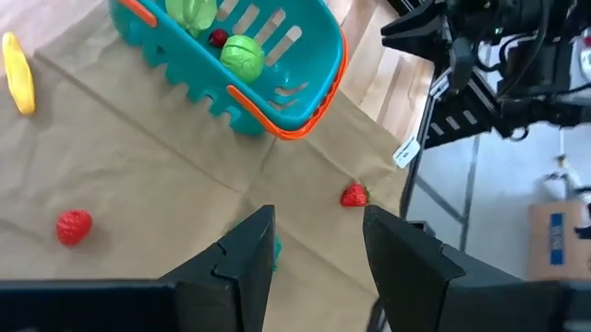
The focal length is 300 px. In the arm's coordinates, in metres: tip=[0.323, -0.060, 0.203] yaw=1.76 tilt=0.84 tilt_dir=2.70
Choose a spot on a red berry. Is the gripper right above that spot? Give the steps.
Red berry: at (219, 37)
Spot straight below the gripper: (183, 244)
Gap right in the picture ≈ 0.010 m
Gap up in the picture ≈ 0.228 m
Picture right, in the arm's axes = (cos(yaw), sin(yaw)) = (cos(1.76), sin(1.76)) = (-0.188, 0.982)
Picture up, in the arm's axes = (-sin(yaw), cos(yaw)) = (-0.982, -0.188)
Move = gap right × picture right + gap up × picture up = 0.010 × (-0.188, 0.982) + 0.228 × (-0.982, -0.188) = (-0.226, -0.033) m
Goal = tip + move = (0.323, -0.060) + (-0.226, -0.033) = (0.097, -0.093) m
Length of the move = √((-0.226)² + (-0.033)²) = 0.228 m
Lined up (within 0.02 m)? 0.228 ≥ 0.02, so no
